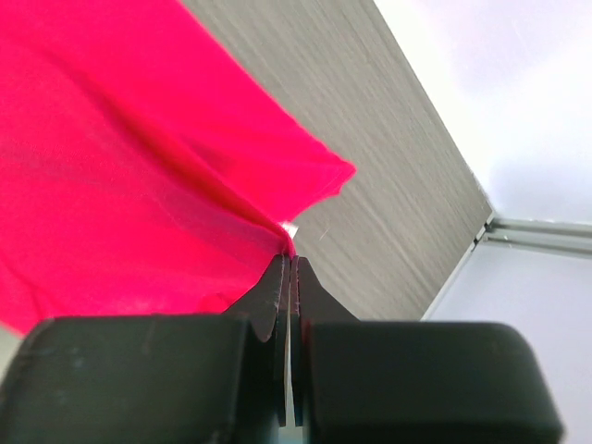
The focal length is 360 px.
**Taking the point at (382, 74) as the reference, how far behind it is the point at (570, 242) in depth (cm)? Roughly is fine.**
6 centimetres

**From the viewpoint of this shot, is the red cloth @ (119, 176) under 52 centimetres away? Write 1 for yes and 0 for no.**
1

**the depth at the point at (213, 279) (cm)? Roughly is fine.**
25 centimetres

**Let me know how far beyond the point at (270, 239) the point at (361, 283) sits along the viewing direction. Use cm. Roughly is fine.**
15 centimetres

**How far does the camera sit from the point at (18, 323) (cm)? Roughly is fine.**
23 centimetres

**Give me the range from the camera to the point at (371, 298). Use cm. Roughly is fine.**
39 centimetres

